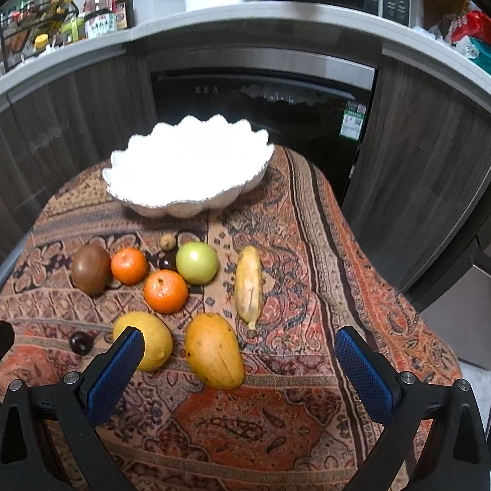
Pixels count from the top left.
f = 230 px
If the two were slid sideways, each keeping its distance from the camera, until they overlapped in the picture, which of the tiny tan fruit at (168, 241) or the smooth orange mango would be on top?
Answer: the smooth orange mango
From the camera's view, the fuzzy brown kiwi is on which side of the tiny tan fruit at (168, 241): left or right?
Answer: left
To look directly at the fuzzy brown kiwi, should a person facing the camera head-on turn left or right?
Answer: right
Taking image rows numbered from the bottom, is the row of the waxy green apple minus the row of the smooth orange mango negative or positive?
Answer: positive
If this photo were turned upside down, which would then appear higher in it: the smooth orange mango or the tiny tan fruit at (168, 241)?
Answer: the smooth orange mango
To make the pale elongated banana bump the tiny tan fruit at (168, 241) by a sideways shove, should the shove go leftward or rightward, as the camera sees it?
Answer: leftward
